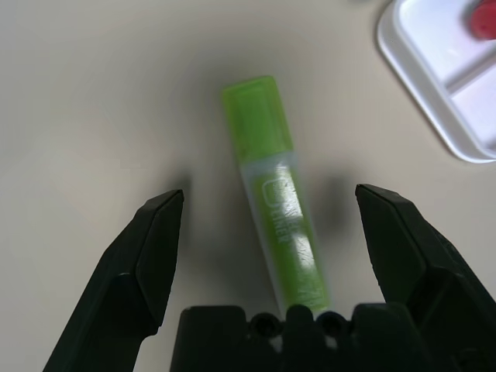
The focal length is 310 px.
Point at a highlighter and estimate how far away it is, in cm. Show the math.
Pixel: (275, 210)
Endpoints: (249, 205), (298, 193)
Size in the image = √((298 - 249)² + (205 - 193)²) = 50 px
True size ≈ 2.2 cm
Depth = focal length · true size / size in the image = 310 · 2.2 / 50 = 13.6 cm
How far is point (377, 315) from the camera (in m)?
0.060
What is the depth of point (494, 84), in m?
0.133
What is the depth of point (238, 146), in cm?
13.6
